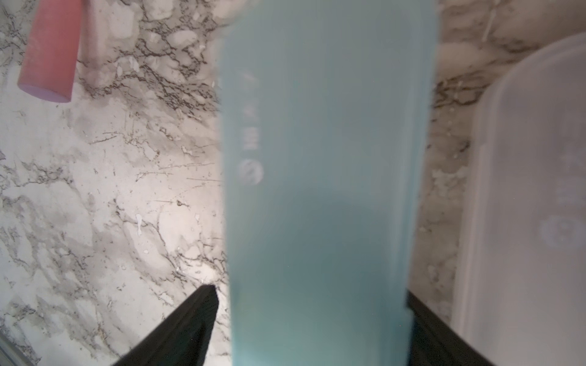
Q: What's the distance to the surface at (242, 57) from the camera position?
[A] 0.185 meters [B] 0.077 meters [C] 0.120 meters [D] 0.286 meters
A: C
Q: What's the depth to the surface at (407, 50)?
[A] 0.042 meters [B] 0.019 meters [C] 0.091 meters
A: C
Q: what depth is the surface at (86, 66) at
[A] 0.170 meters [B] 0.246 meters
A: A
Q: Between the surface at (111, 191) and the surface at (372, 208), which is at greater depth?
[A] the surface at (372, 208) [B] the surface at (111, 191)
A: B
Q: Give the depth of the surface at (277, 86) relative to the camera.
[A] 0.061 meters [B] 0.033 meters [C] 0.113 meters [D] 0.017 meters
A: C
Q: Give me the depth of the surface at (234, 352).
[A] 0.047 meters [B] 0.079 meters [C] 0.134 meters [D] 0.028 meters
A: C
